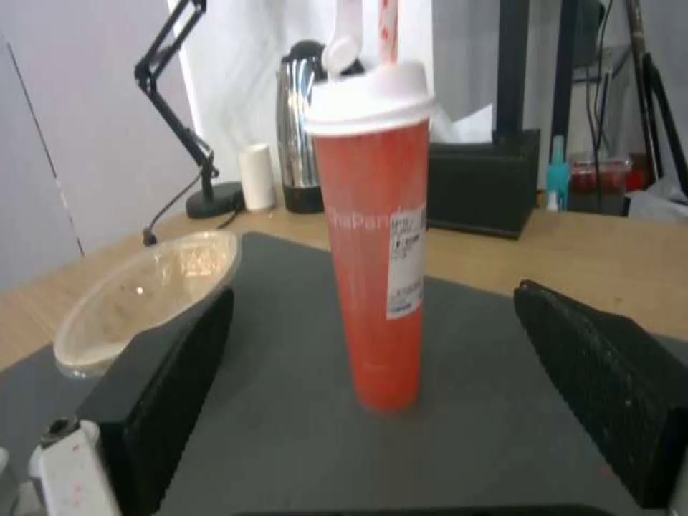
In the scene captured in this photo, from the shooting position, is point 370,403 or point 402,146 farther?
point 370,403

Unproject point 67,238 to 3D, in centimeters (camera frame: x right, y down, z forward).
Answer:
(-85.1, -5.0, 105.2)

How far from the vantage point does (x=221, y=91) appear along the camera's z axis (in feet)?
3.395

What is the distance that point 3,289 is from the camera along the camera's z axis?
3.243 ft

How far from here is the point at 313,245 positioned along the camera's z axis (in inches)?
22.83

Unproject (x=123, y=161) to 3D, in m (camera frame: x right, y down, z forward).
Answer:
(-0.703, -0.233, 1.089)

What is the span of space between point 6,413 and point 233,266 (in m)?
0.256

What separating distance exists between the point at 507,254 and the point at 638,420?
419 mm

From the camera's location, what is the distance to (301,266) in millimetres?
520

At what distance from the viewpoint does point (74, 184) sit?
1.033 metres

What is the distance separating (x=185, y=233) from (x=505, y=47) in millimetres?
686

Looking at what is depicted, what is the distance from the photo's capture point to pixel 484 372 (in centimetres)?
30.9

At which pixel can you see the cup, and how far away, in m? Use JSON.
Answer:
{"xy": [377, 273], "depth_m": 0.236}

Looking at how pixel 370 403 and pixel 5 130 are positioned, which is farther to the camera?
pixel 5 130

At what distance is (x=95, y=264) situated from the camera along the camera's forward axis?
0.658 metres

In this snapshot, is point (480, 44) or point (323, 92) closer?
point (323, 92)

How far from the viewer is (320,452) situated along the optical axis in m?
0.271

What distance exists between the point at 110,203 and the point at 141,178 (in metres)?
0.107
